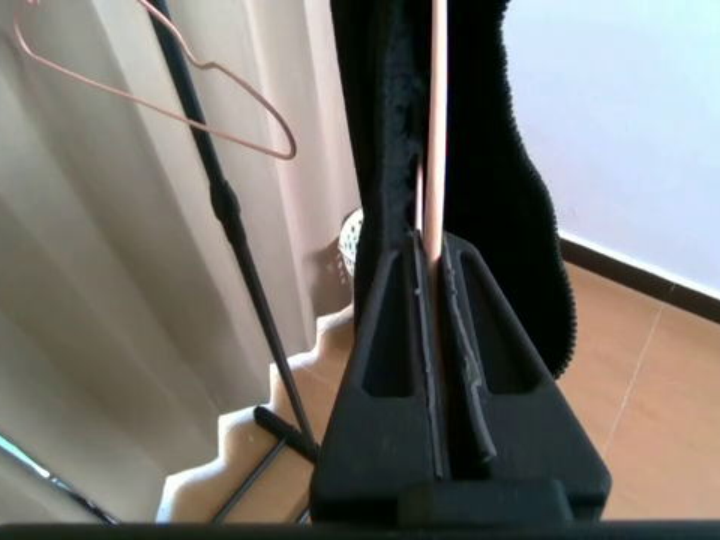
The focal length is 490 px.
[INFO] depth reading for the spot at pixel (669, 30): 1031 mm
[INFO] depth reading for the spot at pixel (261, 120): 946 mm
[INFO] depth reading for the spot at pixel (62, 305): 819 mm
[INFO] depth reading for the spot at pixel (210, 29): 801 mm
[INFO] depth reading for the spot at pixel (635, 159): 1253 mm
